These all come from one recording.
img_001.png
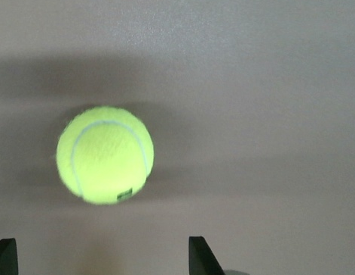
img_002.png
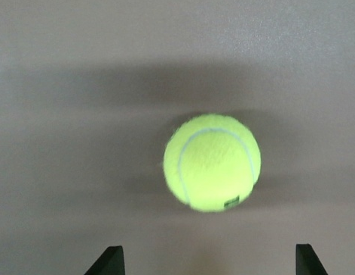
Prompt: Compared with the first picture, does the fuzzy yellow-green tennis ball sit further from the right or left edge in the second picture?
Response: Left

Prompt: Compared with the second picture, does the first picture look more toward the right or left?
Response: Right

